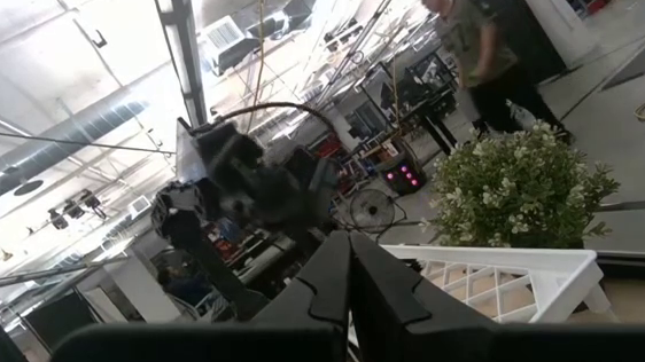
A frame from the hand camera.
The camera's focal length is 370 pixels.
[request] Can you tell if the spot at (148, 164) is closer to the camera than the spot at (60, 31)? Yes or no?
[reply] no
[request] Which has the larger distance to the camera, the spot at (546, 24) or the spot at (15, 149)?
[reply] the spot at (546, 24)
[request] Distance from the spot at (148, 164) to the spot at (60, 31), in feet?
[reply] 6.1 feet
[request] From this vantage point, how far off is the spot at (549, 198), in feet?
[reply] 1.2 feet
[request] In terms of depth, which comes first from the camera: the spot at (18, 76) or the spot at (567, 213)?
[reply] the spot at (567, 213)
